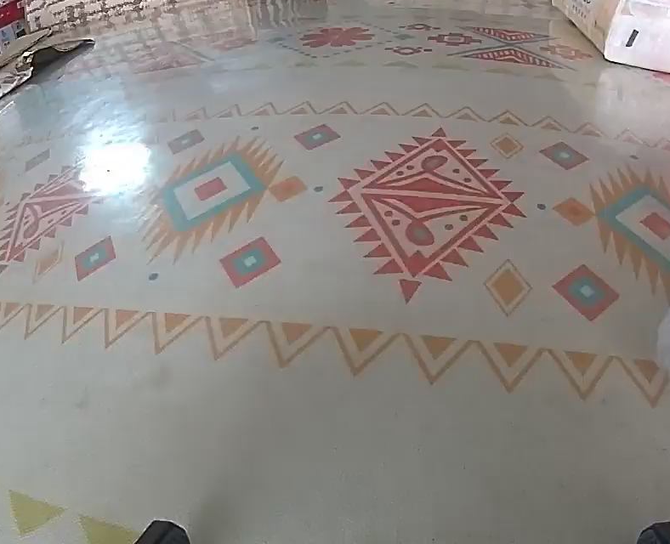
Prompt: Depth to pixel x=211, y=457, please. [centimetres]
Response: 12.9 centimetres

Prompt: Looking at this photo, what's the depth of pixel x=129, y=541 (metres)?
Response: 0.114 metres

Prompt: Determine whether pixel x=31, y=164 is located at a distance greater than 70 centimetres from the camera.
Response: no

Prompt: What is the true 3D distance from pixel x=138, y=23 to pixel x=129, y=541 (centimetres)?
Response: 59.5 centimetres

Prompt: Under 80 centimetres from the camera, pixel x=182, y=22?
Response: yes

